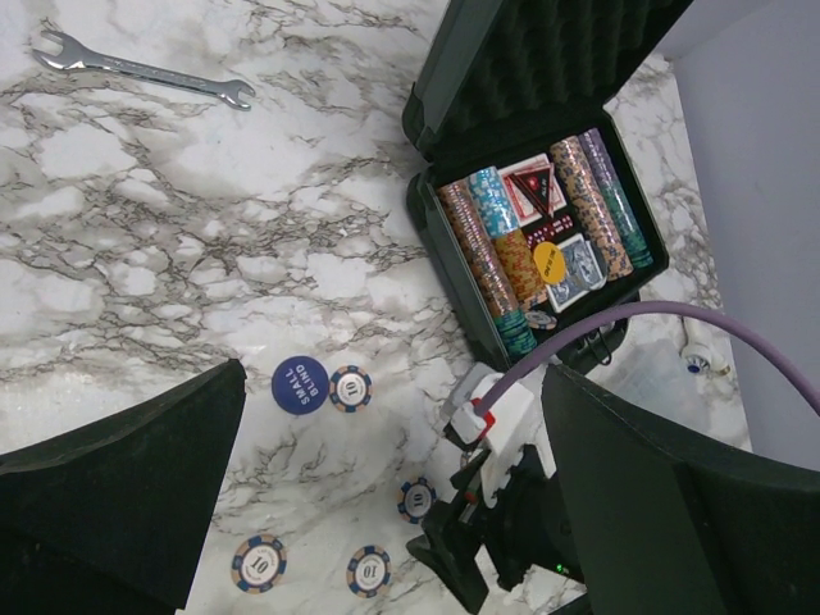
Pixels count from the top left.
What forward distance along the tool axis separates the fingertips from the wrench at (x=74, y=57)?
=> 0.295 metres along the approach axis.
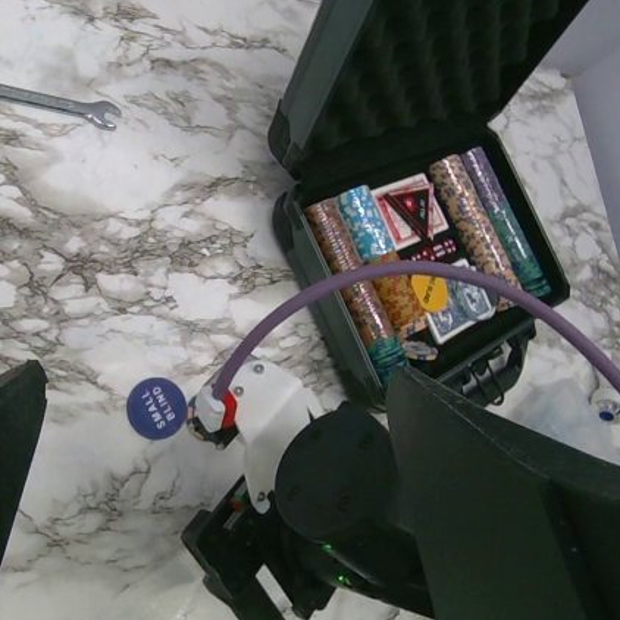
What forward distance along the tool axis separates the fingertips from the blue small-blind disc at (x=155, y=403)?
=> 0.147 metres along the approach axis.
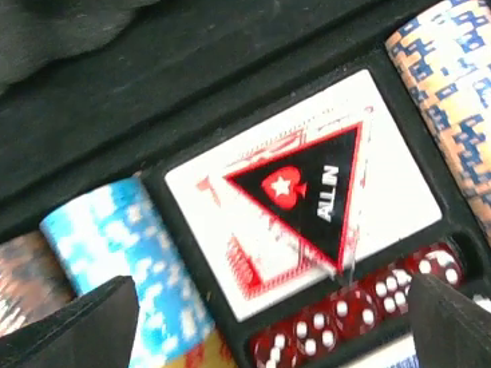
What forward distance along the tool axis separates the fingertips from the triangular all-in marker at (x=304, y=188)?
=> 0.057 metres along the approach axis.
